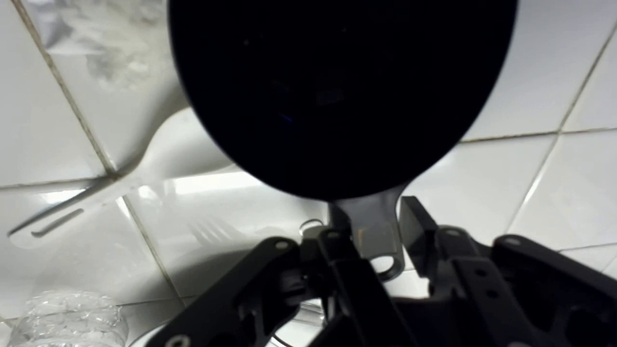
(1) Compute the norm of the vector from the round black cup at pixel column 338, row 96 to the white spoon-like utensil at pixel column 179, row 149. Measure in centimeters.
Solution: 7.2
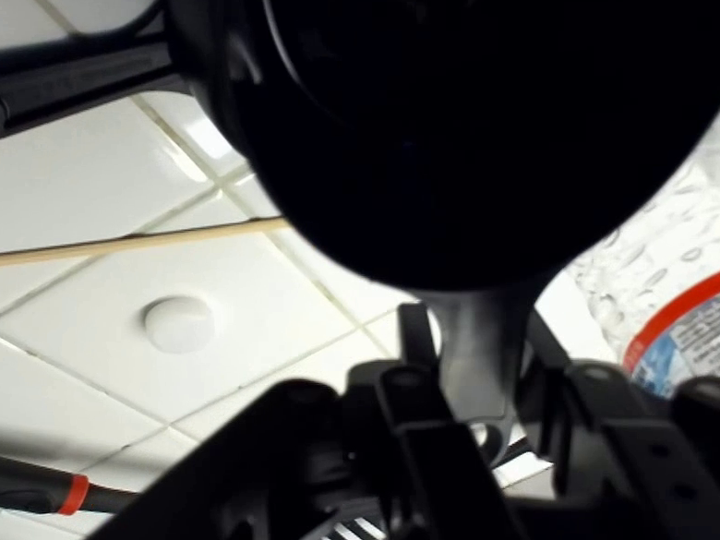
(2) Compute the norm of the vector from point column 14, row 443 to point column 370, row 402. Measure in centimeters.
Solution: 26.2
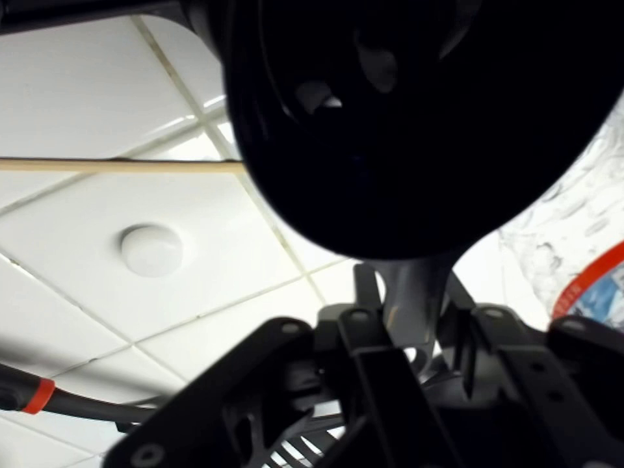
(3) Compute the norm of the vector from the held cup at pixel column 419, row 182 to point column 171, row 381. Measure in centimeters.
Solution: 24.5
